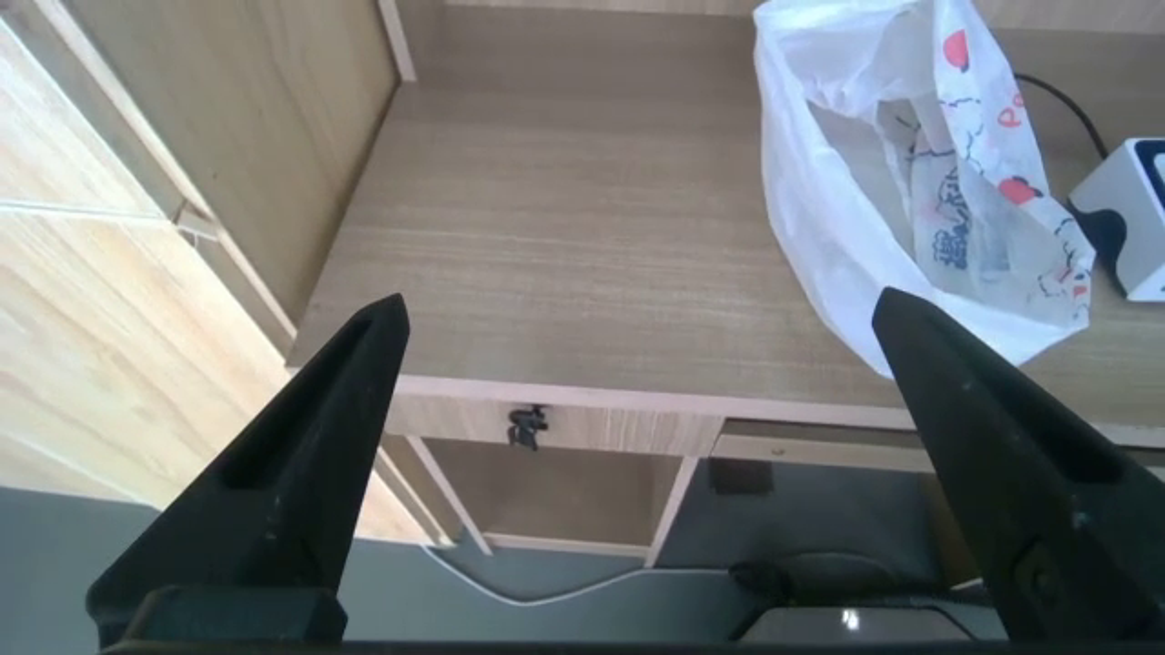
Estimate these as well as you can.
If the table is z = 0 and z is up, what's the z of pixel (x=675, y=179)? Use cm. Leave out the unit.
0.0
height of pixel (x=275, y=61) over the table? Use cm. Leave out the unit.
11.7
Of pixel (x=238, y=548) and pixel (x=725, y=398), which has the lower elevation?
pixel (x=725, y=398)
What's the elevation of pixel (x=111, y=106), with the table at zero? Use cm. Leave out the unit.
16.8
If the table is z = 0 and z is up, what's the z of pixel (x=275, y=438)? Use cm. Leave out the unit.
26.8
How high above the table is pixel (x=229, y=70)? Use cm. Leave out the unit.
13.8
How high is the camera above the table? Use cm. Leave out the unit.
35.2
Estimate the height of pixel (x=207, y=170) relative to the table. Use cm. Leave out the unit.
11.2
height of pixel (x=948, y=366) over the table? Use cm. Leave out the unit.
26.5
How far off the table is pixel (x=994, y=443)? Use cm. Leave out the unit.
26.8
